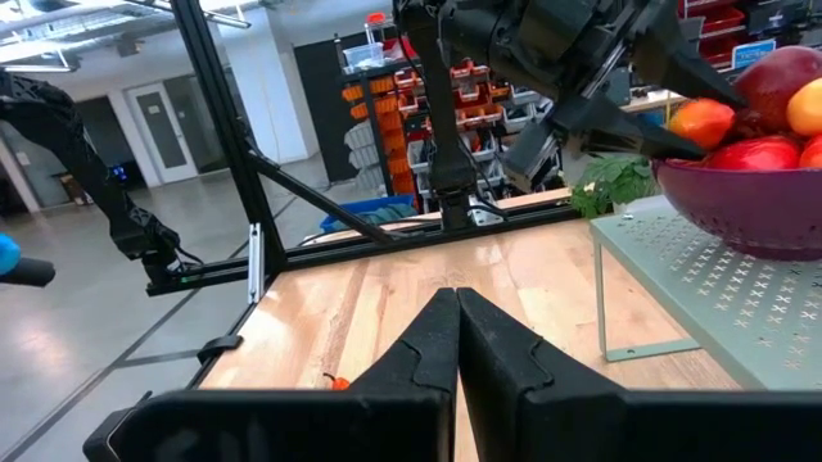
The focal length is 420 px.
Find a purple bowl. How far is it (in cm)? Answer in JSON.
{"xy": [758, 207], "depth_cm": 22.2}
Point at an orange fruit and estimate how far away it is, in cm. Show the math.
Pixel: (700, 123)
Edges: (681, 109), (726, 132)
Span in the image = √((726 − 681)² + (132 − 109)²) = 51 px
Physical span ≈ 2.8 cm
Distance from the camera = focal length × physical span ÷ span in the image = 420 × 2.8 ÷ 51 = 23.1 cm
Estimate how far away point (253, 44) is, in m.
4.759
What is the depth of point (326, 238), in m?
0.900
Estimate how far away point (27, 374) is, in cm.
240.7
